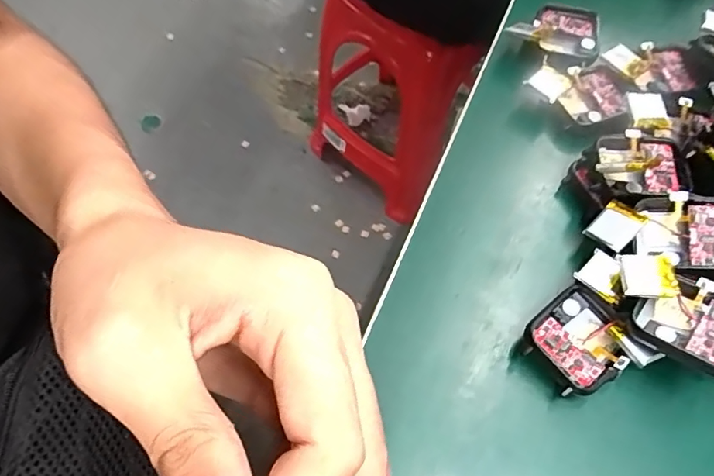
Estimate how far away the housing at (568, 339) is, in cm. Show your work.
Edge pixels: (548, 303), (614, 379)
Physical size ~ 4.3 cm
Size in pixels = sqrt((614 - 548)**2 + (379 - 303)**2) = 101 px
Focal length ~ 510 px
Depth = focal length * physical size / size in pixels = 510 * 4.3 / 101 = 21.7 cm
